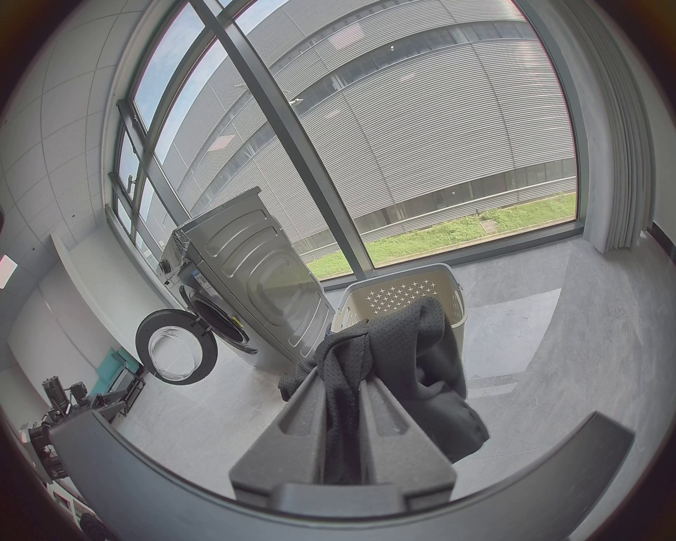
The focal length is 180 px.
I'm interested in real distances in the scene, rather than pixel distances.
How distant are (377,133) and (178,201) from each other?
6.210ft

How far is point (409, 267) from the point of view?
3.524 feet

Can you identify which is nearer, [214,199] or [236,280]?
[236,280]

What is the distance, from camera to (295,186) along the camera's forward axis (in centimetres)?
101.1

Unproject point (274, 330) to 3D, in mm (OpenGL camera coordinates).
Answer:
(-237, -223, -633)

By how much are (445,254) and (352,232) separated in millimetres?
584

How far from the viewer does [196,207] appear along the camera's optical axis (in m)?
1.425

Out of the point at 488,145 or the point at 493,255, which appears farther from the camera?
the point at 493,255

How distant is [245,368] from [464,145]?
5.955ft

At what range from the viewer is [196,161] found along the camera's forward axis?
3.679ft

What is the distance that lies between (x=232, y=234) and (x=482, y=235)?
49.34 inches

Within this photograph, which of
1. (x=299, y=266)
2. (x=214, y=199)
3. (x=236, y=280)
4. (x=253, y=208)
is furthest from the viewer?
(x=214, y=199)

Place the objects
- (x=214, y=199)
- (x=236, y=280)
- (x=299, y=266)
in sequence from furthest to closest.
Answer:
(x=214, y=199)
(x=299, y=266)
(x=236, y=280)

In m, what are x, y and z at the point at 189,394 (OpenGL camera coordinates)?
(-1.258, -1.047, -1.075)

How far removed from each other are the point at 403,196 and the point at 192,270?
98.8 cm

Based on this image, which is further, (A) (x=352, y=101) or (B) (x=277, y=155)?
(B) (x=277, y=155)

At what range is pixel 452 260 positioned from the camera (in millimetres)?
955

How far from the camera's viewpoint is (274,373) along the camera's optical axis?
36.52 inches

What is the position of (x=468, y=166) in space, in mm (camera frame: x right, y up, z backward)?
(634, 511, -704)

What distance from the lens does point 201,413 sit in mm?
857

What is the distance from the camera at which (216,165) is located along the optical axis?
1094 millimetres

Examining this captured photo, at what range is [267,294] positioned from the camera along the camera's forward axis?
0.643 metres

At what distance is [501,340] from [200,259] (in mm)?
1066
